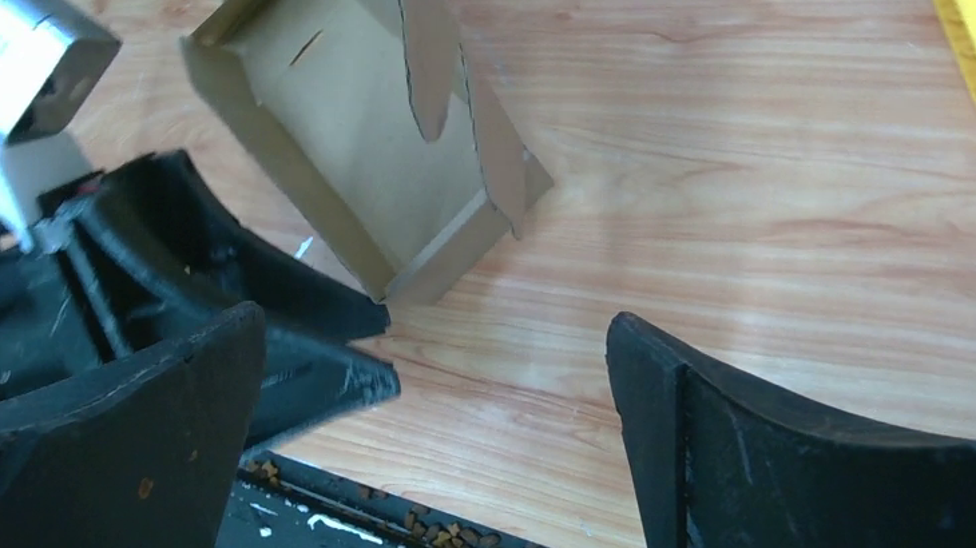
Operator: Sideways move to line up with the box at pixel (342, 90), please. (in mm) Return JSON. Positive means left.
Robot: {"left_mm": 63}
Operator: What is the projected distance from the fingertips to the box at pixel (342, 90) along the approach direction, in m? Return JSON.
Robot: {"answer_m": 0.211}
